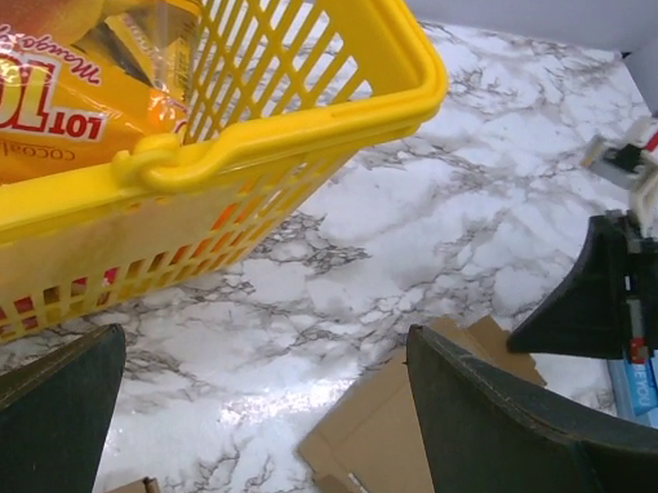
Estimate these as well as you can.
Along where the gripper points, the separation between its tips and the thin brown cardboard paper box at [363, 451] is 69 mm.
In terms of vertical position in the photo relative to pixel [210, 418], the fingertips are further up.
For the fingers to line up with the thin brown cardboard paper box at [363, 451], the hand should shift 69 mm to the right.
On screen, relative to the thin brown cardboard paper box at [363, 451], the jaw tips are higher.
